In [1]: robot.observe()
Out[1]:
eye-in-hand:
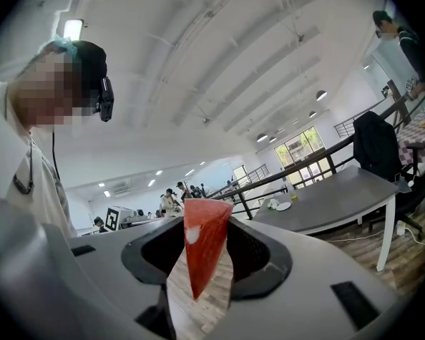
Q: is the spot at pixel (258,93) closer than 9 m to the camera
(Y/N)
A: Y
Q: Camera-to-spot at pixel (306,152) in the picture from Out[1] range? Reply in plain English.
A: It's roughly 5.98 m from the lens.
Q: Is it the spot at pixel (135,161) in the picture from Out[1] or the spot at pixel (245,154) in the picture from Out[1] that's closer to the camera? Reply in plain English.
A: The spot at pixel (135,161) in the picture from Out[1], it seems.
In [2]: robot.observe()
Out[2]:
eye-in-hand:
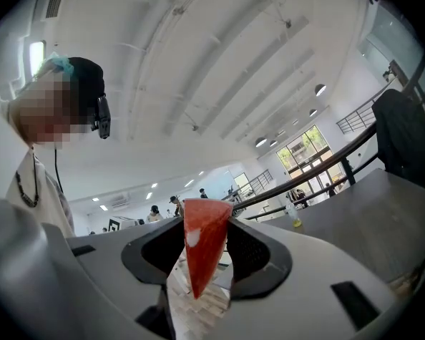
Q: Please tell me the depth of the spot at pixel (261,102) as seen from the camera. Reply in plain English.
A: 3.81 m, roughly.
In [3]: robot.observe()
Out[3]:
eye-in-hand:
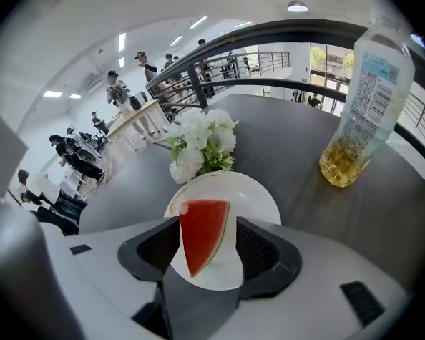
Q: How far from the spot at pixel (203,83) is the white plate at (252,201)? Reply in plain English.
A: Somewhere around 0.87 m.
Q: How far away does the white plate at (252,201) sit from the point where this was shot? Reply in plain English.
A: About 0.13 m.
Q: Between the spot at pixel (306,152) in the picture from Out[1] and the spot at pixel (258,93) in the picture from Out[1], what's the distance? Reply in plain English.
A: Somewhere around 5.28 m.
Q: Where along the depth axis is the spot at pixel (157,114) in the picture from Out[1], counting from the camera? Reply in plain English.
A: That's 2.66 m.
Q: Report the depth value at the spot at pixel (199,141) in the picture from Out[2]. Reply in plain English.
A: That's 4.25 m.
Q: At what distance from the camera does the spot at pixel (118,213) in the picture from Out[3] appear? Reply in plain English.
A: The camera is 0.18 m from the spot at pixel (118,213) in the picture from Out[3].
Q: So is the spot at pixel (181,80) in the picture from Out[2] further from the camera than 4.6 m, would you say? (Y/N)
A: N
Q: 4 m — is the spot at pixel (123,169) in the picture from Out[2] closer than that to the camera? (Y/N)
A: Y
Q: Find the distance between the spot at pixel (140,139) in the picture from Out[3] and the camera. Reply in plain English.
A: Around 2.61 m.
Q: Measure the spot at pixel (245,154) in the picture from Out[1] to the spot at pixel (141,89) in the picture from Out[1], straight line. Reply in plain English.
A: Roughly 6.16 m in a straight line.
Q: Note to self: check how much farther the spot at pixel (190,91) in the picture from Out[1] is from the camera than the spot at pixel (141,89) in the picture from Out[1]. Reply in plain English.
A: Around 0.86 m, I think.
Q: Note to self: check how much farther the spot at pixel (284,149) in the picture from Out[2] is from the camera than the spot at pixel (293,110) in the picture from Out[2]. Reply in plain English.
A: It's 1.38 m farther away.
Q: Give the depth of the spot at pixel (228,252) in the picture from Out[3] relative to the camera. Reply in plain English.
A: It's roughly 0.10 m from the lens.
